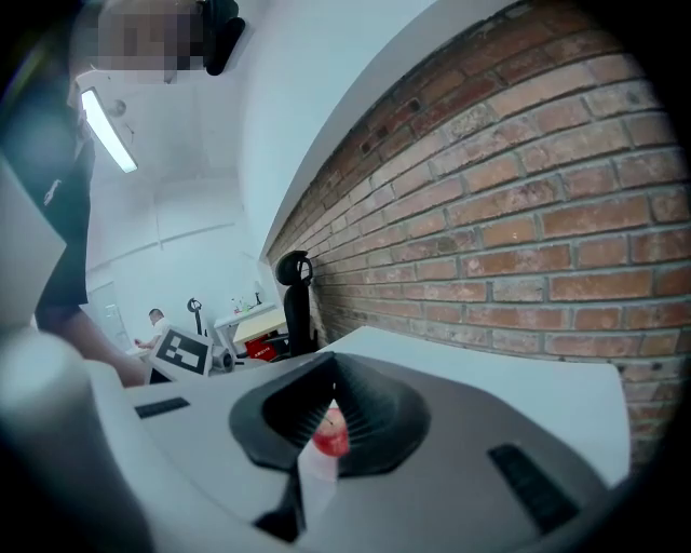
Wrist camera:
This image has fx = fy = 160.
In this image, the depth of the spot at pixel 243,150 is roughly 136.8 centimetres.
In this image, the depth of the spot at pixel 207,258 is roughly 186.3 centimetres.
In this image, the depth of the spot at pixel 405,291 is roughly 47.5 centimetres.
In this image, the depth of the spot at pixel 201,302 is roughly 175.3 centimetres.
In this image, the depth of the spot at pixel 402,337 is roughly 51.2 centimetres.
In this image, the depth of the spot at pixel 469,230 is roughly 28.6 centimetres.
